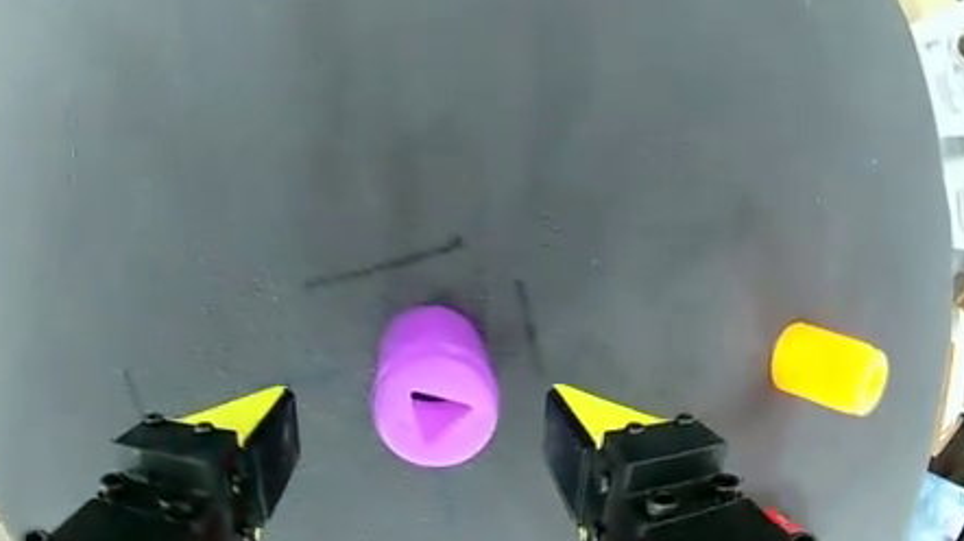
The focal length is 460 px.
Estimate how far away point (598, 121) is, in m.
0.154
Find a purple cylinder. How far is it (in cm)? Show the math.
Position in the image: (430, 382)
Opposite edges: (371, 387), (498, 387)
Size in pixels = 498 − 371 = 127 px
Physical size ≈ 2.9 cm
Distance = focal length × physical size / size in pixels = 460 × 2.9 / 127 = 10.5 cm
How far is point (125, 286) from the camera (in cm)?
15.1
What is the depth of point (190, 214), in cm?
15.1
